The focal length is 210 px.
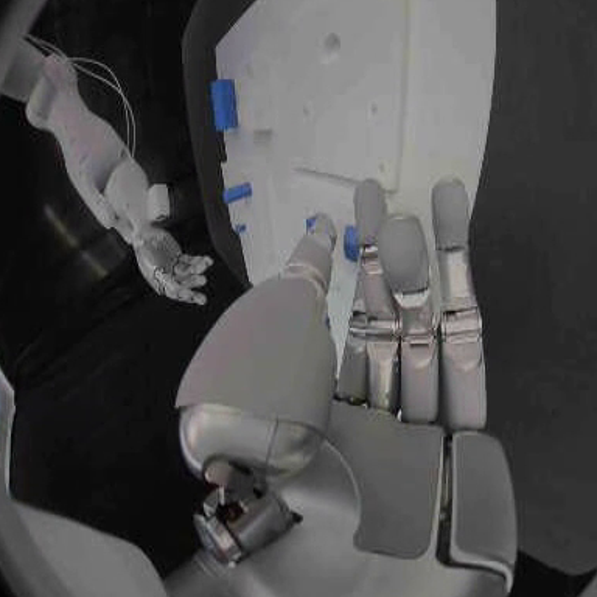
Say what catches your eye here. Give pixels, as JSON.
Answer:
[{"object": "small blue peg", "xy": [352, 241]}]

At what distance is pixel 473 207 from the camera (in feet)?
0.284

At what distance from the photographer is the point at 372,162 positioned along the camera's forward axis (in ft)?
0.396

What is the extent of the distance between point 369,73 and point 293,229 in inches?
6.31

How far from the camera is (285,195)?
23.0 cm

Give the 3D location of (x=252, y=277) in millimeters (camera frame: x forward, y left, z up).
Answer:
(451, 99, 36)

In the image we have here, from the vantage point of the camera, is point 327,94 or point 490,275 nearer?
point 490,275

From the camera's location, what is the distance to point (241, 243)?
438 millimetres

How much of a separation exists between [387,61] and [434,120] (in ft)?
0.131

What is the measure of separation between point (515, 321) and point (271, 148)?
26.4 centimetres

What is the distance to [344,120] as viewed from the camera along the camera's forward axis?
12.4cm

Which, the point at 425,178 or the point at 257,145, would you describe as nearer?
the point at 425,178

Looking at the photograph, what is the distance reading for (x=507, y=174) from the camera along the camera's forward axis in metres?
0.064

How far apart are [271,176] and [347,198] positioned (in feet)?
0.407

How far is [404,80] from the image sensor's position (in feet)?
0.277

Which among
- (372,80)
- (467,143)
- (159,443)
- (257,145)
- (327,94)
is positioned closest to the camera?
(467,143)

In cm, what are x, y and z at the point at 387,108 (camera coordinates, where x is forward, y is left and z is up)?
(9.7, -5.0, 9.1)

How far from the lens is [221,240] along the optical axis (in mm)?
599
